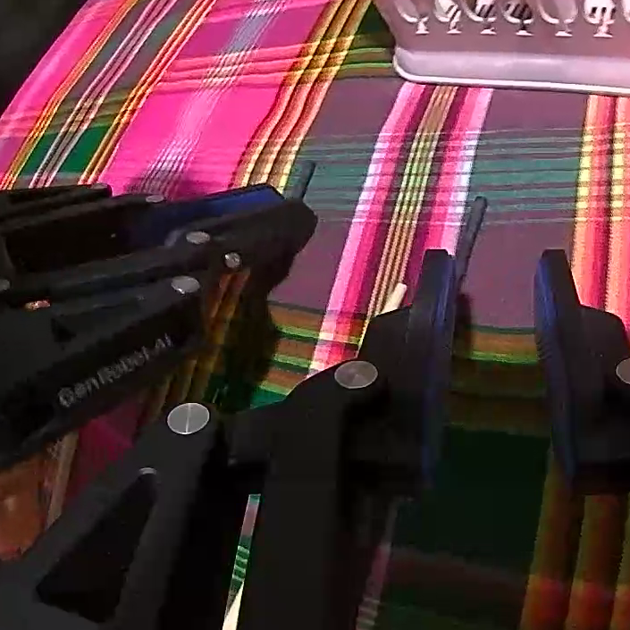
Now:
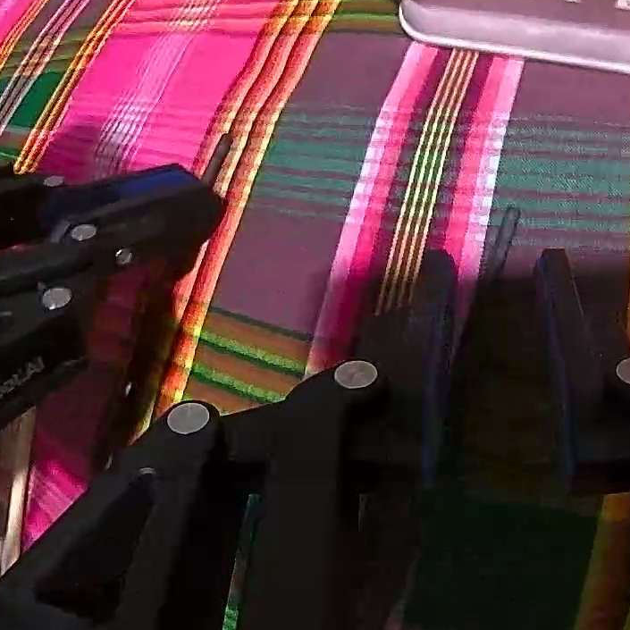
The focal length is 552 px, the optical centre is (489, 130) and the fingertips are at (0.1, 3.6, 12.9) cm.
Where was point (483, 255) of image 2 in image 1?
[458, 238]
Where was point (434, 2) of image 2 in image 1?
[419, 48]
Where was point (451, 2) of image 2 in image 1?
[432, 46]
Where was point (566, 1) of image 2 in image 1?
[519, 36]
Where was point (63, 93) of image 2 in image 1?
[110, 142]
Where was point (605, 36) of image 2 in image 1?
[554, 61]
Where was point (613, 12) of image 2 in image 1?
[557, 41]
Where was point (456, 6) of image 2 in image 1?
[436, 50]
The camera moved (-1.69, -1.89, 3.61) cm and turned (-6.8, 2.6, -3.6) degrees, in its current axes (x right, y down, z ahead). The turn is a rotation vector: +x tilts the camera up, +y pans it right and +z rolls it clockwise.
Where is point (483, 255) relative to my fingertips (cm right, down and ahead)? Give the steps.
Same point in image 1: (458, 238)
Lens distortion: small
With the camera's turn undone = (458, 238) rotated by (6.8, -2.6, 3.6) degrees = (429, 169)
Shift in y = 169 - 255 = -86 px
Pixels from centre = 169 - 130 = 39 px
Depth = (focal length · move down - pixels from centre · move ahead) / shift = (552 · (-1.89) - 39 · 3.61) / (-86) = (-1043.28 - 140.79) / (-86) = -1184.07 / (-86) = 13.8 cm
Right of the camera = (x - centre x) · depth / focal length = (483 - 489) · 13.8 / 552 = -0.2 cm
Down from the camera = (y - centre y) · depth / focal length = (255 - 130) · 13.8 / 552 = 3.1 cm
From the fingertips = (right, down, depth) - fingertips = (-0.2, 3.1, 13.8) - (0.1, 3.6, 12.9) = (-0.3, -0.5, 0.9) cm
Would closing now pinch that exact spot? maybe
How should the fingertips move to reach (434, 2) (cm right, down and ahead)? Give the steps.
Same point in image 1: (419, 48)
Lens distortion: small
With the camera's turn undone = (419, 48) rotated by (6.8, -2.6, 3.6) degrees = (399, -26)
Shift in x = 399 - 434 = -35 px
Pixels from centre = 399 - 489 = -90 px
Depth = (focal length · move right - pixels from centre · move ahead) / shift = (552 · (-1.69) - (-90) · 3.61) / (-35) = (-932.88 - (-324.9)) / (-35) = -607.98 / (-35) = 17.4 cm
Right of the camera = (x - centre x) · depth / focal length = (434 - 489) · 17.4 / 552 = -1.7 cm
Down from the camera = (y - centre y) · depth / focal length = (2 - 130) · 17.4 / 552 = -4.0 cm
From the fingertips = (right, down, depth) - fingertips = (-1.7, -4.0, 17.4) - (0.1, 3.6, 12.9) = (-1.8, -7.6, 4.5) cm
Would closing now pinch that exact spot? no
